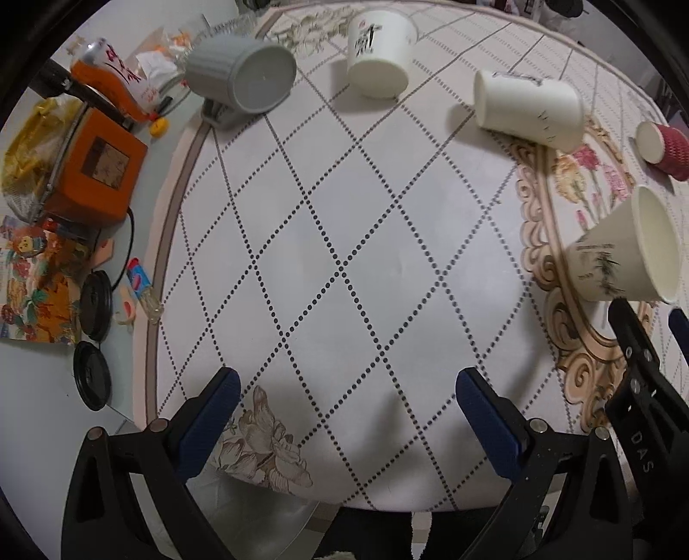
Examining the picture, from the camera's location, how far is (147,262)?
8.57 inches

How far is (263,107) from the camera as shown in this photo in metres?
0.20

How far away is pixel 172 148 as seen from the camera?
0.794ft

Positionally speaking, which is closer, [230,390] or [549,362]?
[230,390]

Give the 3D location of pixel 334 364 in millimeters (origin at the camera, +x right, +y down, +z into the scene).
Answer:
(-8, 49, 176)

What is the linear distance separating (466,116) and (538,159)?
7.7cm

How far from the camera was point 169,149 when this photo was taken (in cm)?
24.3

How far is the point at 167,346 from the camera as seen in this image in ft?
0.66

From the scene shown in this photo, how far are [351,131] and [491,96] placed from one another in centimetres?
12.3

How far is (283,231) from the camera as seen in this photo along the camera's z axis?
0.20m

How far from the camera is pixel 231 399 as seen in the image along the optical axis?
9.8 centimetres

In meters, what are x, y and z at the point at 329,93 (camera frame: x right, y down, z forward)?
(-0.016, -0.197, 0.209)

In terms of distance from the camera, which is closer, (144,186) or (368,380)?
(368,380)

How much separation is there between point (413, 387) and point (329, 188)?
0.16 m

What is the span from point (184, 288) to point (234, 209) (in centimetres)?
8.3

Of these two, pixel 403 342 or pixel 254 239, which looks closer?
pixel 403 342

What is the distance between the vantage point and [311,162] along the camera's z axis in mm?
199

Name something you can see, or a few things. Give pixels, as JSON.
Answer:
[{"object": "orange box", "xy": [93, 172]}]
